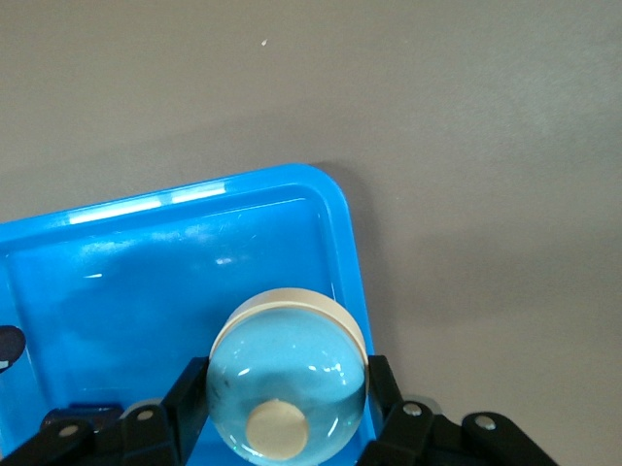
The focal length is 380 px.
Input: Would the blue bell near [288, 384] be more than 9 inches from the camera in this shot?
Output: No
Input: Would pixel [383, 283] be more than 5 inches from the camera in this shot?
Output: Yes
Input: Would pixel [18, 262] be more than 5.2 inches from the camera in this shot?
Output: Yes
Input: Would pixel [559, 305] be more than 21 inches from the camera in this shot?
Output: No
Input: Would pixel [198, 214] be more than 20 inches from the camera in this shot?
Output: No
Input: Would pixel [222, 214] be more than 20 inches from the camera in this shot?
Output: No
